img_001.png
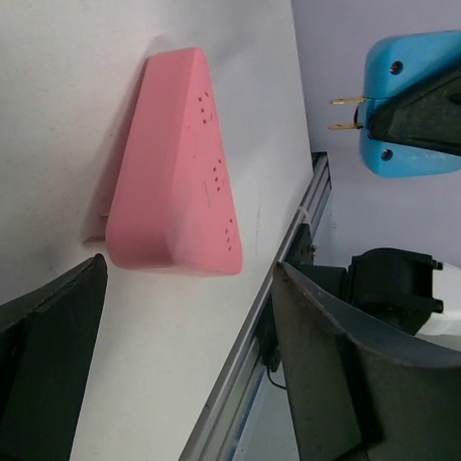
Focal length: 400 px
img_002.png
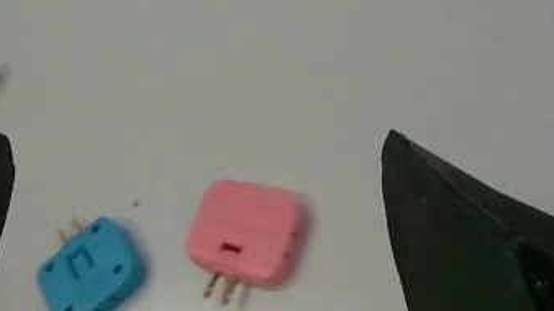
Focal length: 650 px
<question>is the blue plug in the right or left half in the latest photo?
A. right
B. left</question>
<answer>B</answer>
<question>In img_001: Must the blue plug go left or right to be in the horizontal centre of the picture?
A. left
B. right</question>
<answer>A</answer>
